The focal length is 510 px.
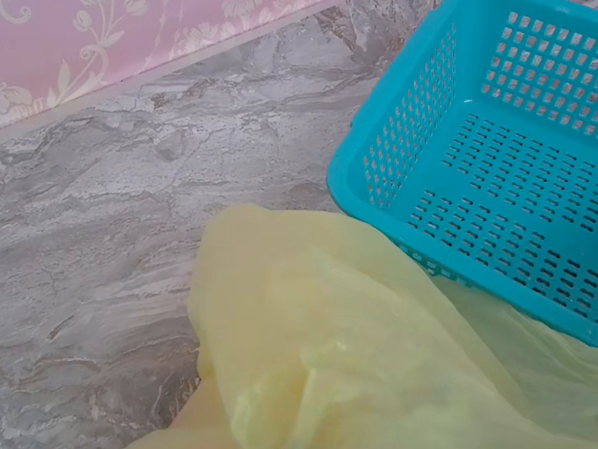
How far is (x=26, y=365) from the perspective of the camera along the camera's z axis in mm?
394

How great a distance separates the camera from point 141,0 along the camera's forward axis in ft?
1.651

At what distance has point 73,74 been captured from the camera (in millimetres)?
528

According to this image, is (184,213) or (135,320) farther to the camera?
(184,213)

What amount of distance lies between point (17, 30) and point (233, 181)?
0.802 ft

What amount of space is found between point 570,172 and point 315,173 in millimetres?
226

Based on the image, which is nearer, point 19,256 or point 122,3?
point 19,256

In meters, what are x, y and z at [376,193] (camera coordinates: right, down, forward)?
(0.060, -0.025, 0.410)

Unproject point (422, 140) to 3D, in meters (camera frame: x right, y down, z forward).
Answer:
(0.108, -0.071, 0.458)

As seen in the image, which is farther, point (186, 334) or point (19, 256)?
point (19, 256)

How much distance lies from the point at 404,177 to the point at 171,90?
0.258 meters

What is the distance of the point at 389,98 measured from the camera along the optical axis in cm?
37.8

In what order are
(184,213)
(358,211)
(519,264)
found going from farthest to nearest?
(184,213) → (519,264) → (358,211)

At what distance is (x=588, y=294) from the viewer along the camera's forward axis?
41.3cm

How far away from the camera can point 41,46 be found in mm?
490

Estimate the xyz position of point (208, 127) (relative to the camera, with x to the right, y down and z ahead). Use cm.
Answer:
(-9.1, -9.2, 50.5)

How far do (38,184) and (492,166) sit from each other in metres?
0.420

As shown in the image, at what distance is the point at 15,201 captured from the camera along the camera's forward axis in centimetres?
46.7

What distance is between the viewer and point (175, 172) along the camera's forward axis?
1.572ft

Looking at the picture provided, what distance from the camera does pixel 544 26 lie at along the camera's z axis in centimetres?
43.4

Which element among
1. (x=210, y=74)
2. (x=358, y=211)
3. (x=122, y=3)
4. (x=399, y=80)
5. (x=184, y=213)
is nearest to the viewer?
(x=358, y=211)

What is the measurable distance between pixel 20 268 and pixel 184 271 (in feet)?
0.466

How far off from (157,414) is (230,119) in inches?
10.34
